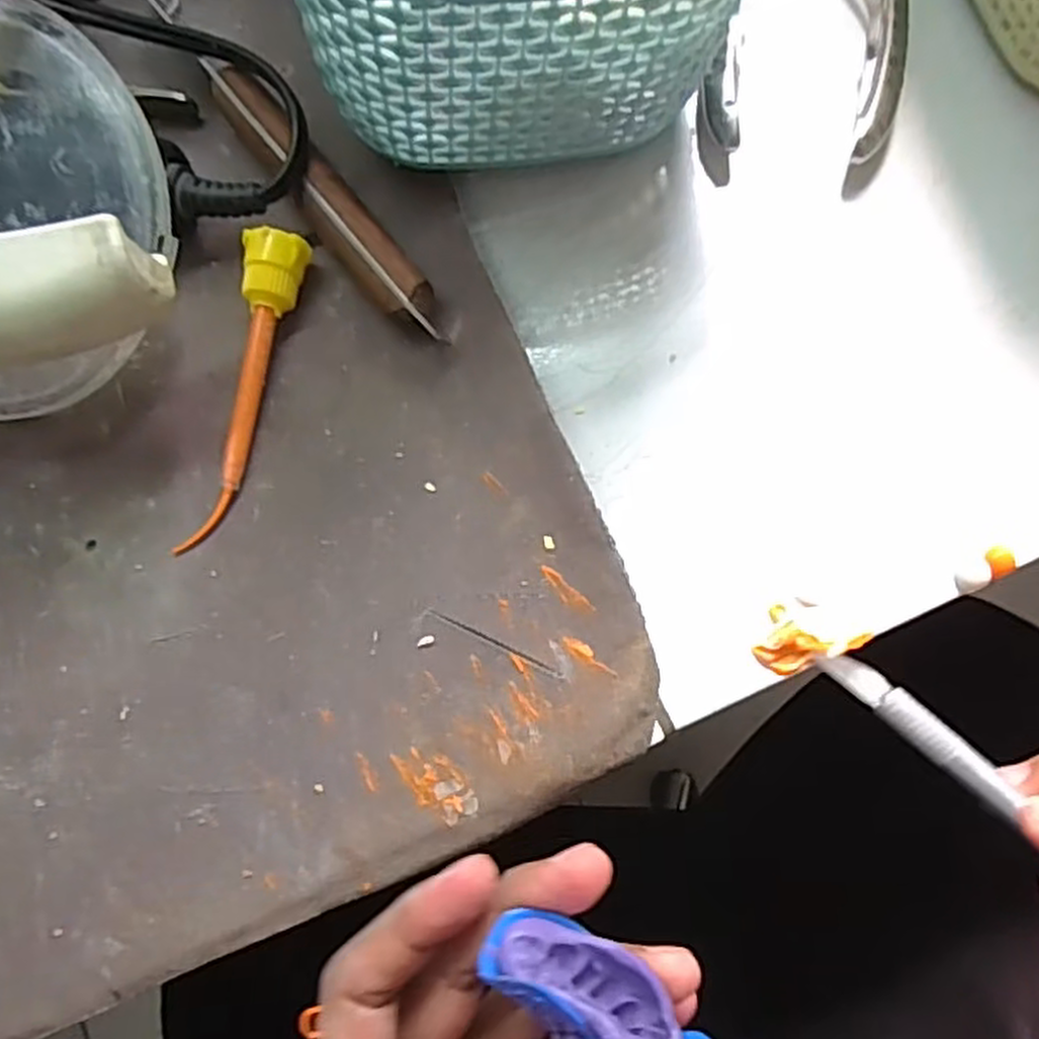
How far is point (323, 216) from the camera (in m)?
0.214
